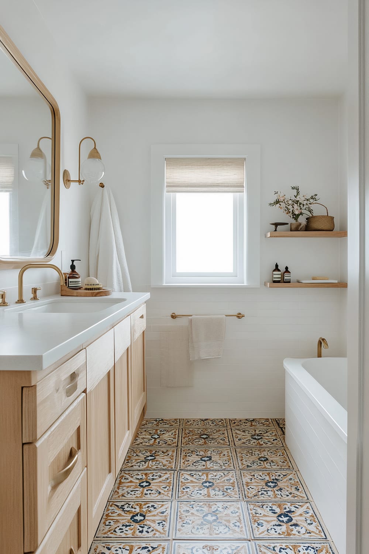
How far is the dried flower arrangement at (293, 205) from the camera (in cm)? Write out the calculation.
Opposite edges: (274, 194), (313, 211)
Physical size ≈ 32.6 cm
Size in the image = √((313 − 274)² + (211 − 194)²) = 43 px
Focal length ≈ 410 px
Distance = focal length × physical size ÷ size in the image = 410 × 32.6 ÷ 43 = 310.8 cm
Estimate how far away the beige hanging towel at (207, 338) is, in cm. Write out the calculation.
Opposite edges: (206, 315), (206, 359)
Physical size ≈ 32.9 cm
Size in the image = 359 − 315 = 44 px
Distance = focal length × physical size ÷ size in the image = 410 × 32.9 ÷ 44 = 306.6 cm
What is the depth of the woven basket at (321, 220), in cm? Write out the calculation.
Opposite edges: (306, 220), (334, 220)
Physical size ≈ 20.8 cm
Size in the image = 334 − 306 = 28 px
Distance = focal length × physical size ÷ size in the image = 410 × 20.8 ÷ 28 = 304.6 cm
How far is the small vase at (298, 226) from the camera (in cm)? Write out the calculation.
Opposite edges: (289, 226), (305, 226)
Physical size ≈ 11.7 cm
Size in the image = 305 − 289 = 16 px
Distance = focal length × physical size ÷ size in the image = 410 × 11.7 ÷ 16 = 299.8 cm
